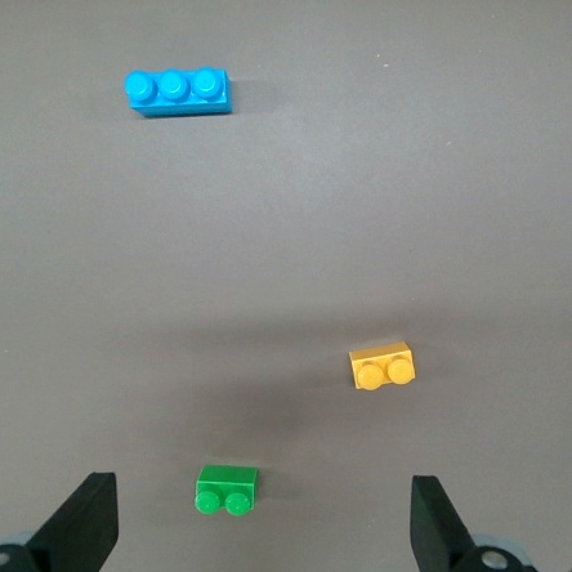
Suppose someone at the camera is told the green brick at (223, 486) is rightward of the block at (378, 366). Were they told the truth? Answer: No
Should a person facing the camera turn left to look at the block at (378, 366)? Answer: Yes
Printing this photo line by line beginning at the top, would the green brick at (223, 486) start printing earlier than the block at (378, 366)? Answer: No
